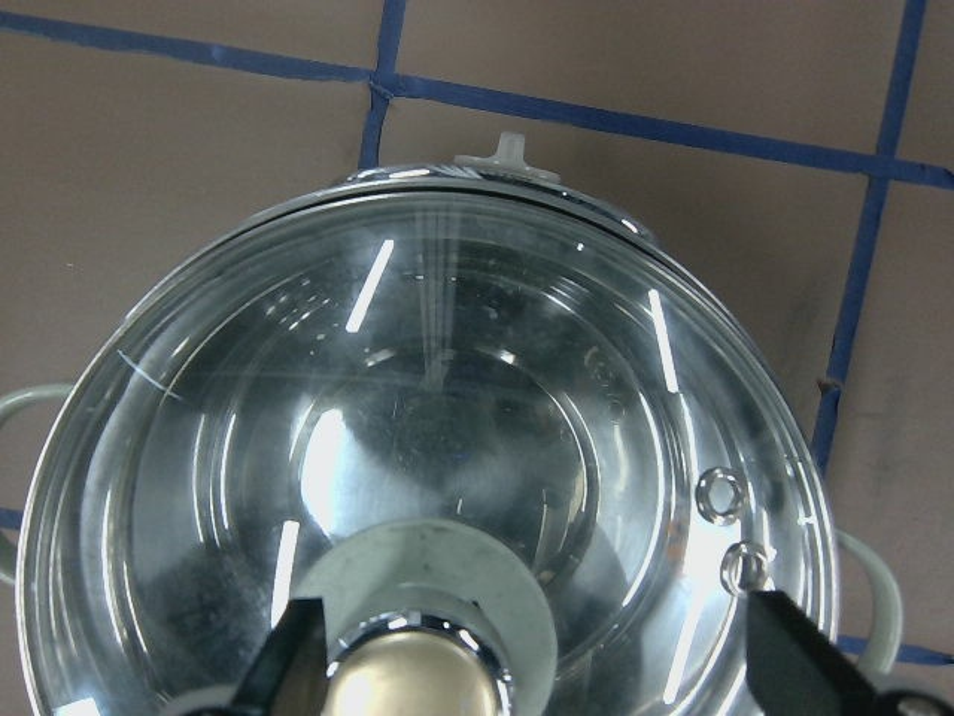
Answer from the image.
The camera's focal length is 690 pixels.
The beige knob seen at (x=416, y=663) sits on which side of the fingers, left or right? Left.
